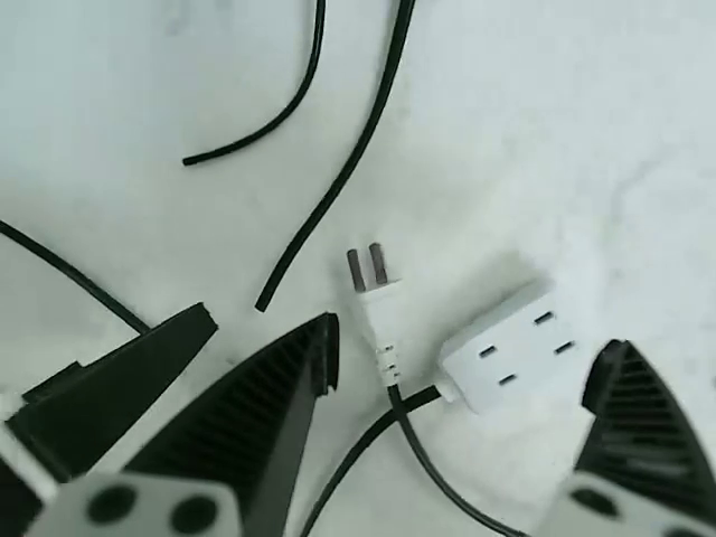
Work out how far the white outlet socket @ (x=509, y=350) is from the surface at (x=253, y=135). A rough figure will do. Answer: 14 centimeters
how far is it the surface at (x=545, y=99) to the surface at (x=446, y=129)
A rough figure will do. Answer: 4 centimeters
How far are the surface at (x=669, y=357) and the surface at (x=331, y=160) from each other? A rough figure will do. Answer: 15 centimeters
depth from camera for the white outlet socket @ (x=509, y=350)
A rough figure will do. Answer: 19 centimeters
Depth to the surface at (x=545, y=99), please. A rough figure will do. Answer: 19 centimeters
